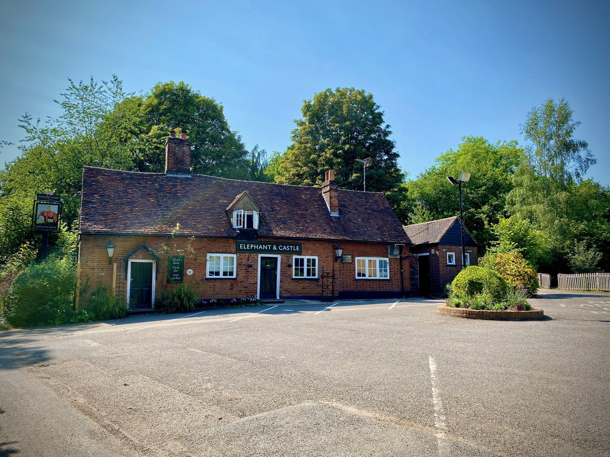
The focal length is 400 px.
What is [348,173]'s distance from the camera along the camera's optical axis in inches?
1438

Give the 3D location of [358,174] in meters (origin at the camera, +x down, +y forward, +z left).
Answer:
(-4.73, 34.71, -4.71)

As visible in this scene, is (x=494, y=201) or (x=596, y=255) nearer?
(x=596, y=255)

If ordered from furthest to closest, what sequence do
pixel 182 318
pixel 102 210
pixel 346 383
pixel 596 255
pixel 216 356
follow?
pixel 596 255
pixel 102 210
pixel 182 318
pixel 216 356
pixel 346 383

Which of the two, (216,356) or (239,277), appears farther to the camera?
(239,277)

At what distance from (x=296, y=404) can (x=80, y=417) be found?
2670 millimetres

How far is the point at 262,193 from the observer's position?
23721 millimetres

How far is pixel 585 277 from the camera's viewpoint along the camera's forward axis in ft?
93.5

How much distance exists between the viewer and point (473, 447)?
12.9 ft

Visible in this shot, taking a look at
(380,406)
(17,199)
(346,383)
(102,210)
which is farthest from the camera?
(17,199)

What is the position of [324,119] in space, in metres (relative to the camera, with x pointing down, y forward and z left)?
(-10.69, 38.72, -1.88)

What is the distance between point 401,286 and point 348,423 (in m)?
20.2

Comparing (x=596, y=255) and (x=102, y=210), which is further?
(x=596, y=255)

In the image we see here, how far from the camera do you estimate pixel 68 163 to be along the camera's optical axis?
2915 cm

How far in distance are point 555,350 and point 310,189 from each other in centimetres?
1895

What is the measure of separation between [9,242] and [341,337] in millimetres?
19851

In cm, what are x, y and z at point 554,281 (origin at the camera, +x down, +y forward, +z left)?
(426, 3198, -2008)

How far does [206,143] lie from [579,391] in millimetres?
33978

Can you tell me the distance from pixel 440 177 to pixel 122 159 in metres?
33.5

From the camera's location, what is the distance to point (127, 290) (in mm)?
17600

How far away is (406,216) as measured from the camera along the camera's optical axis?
43.1 metres

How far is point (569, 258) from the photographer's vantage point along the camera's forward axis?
32.9m

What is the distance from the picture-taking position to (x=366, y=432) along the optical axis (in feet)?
14.0
